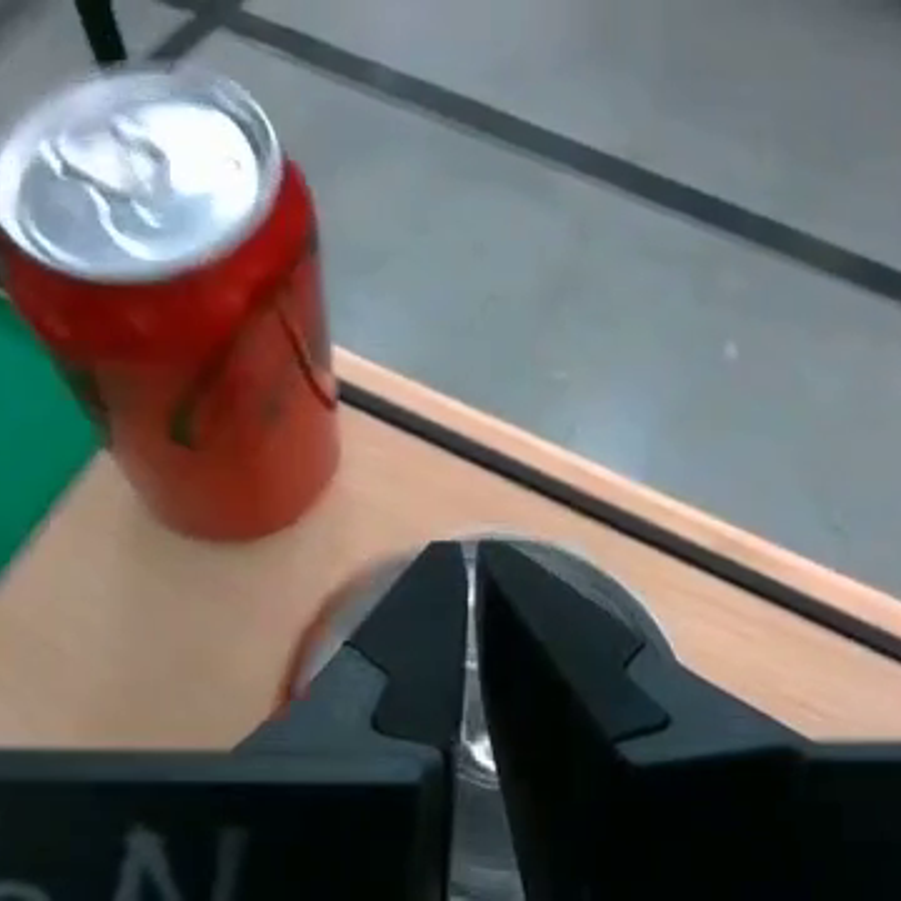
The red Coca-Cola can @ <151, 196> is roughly 2.3 inches across.
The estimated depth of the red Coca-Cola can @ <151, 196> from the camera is 5.9 inches.
